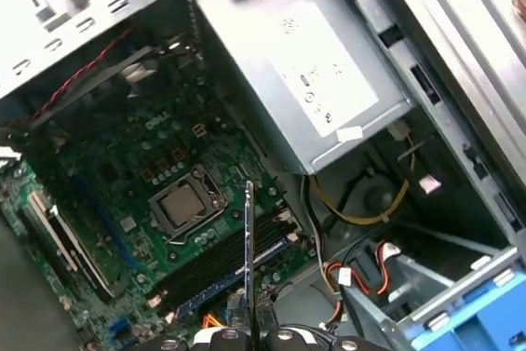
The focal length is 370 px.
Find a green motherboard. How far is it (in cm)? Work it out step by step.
Pixel: (129, 207)
Edge pixels: (44, 274), (255, 153)
Size in pixels = sqrt((255 - 44)^2 + (274 - 153)^2) = 243 px
Actual size ≈ 24.3 cm
Depth = focal length * actual size / size in pixels = 370 * 24.3 / 243 = 37.0 cm
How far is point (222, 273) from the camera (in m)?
0.36
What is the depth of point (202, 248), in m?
0.37
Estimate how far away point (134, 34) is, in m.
0.23
